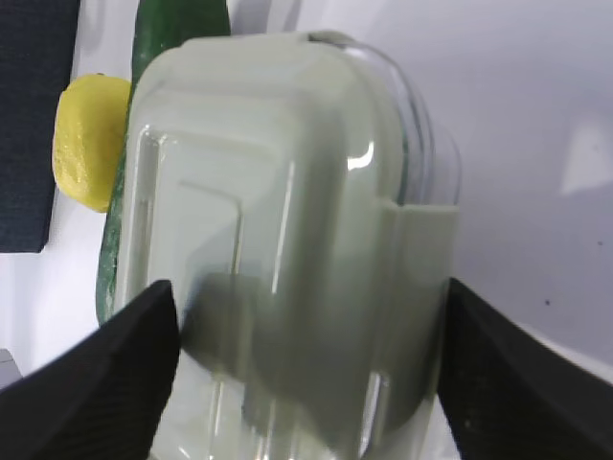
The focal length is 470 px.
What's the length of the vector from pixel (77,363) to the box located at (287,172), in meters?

around 0.050 m

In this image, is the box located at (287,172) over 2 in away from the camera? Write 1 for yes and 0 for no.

1

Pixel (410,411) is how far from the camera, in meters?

around 0.103 m

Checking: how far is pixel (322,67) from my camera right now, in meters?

around 0.092 m

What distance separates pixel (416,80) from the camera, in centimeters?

around 14.0 cm

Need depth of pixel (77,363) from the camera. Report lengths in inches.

around 3.2 in

